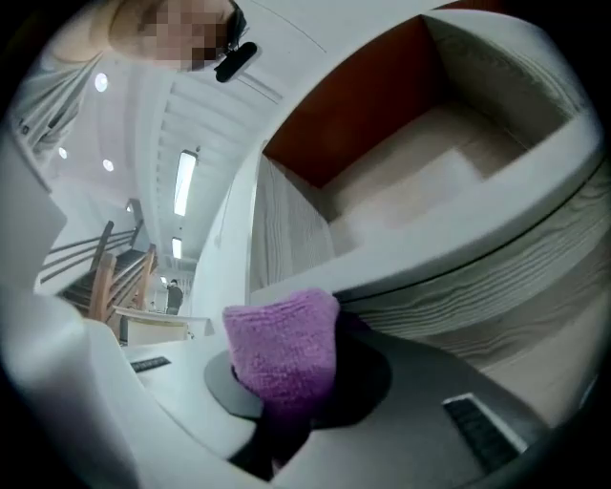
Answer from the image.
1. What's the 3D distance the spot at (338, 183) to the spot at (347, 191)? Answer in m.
0.025
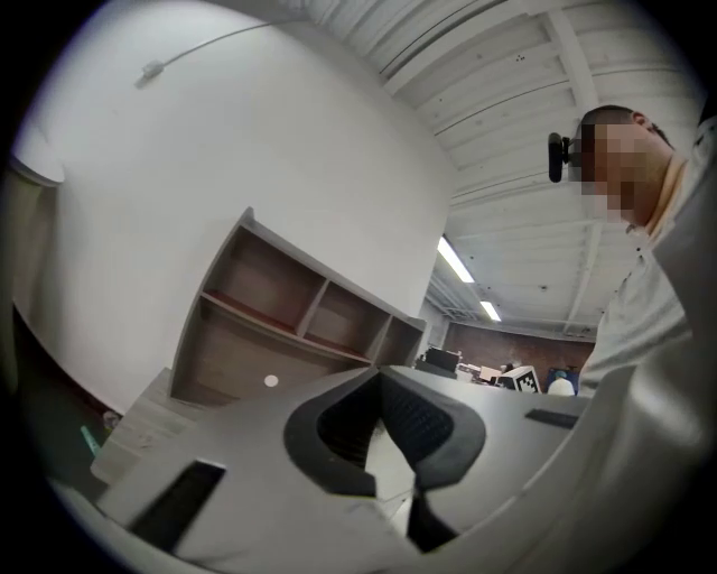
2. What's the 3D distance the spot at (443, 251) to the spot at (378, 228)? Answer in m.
1.560
